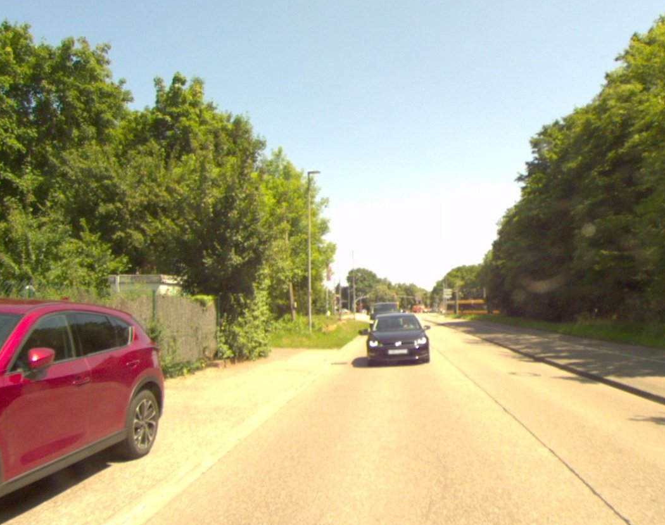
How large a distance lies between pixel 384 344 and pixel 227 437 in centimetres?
813

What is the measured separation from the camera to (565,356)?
18.1 metres

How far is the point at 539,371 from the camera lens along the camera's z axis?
15476 mm

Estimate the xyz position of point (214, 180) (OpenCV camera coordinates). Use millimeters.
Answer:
(-2982, -2085, 15829)

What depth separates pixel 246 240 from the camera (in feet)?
51.1

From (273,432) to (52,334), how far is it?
12.1 feet

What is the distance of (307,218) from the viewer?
32345mm

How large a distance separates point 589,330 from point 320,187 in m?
16.9

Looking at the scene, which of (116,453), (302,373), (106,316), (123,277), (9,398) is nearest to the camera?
(9,398)

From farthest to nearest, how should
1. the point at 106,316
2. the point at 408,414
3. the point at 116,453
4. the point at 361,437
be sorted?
the point at 106,316, the point at 408,414, the point at 361,437, the point at 116,453

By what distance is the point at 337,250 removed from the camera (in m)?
34.7

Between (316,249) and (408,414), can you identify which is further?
(316,249)

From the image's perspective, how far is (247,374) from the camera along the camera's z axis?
14824 millimetres

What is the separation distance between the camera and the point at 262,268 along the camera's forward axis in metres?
16.8

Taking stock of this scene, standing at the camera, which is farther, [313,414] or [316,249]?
[316,249]

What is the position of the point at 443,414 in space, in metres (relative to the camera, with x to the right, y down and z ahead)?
(1.80, 2.43, 8.86)

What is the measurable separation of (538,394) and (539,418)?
8.94 ft

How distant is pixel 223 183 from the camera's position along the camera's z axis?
1520 cm

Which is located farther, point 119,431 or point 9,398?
point 119,431

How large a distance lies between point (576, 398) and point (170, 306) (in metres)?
8.39

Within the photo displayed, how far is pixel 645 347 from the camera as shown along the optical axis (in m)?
19.4

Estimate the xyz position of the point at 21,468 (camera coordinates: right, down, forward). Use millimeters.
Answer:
(-2270, 1537, 4410)

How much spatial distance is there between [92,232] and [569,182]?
29458mm
